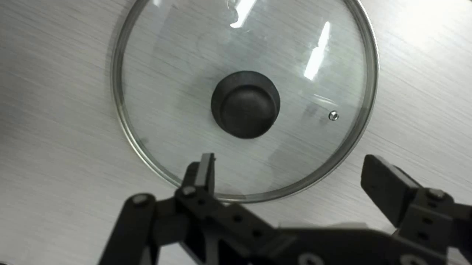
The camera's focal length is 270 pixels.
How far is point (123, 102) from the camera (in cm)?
26.6
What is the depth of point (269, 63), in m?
0.25
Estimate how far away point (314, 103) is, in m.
0.27
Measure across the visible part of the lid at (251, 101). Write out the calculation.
Actual size ≈ 25.2 cm
Opposite edges: (115, 101), (373, 101)
Size in pixels = 373 − 115 = 258 px
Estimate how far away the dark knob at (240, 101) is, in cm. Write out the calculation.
Actual size ≈ 5.9 cm
Opposite edges: (215, 88), (275, 119)
Size in pixels = √((275 − 215)² + (119 − 88)²) = 68 px
Depth = focal length × actual size / size in pixels = 270 × 5.9 / 68 = 23.4 cm
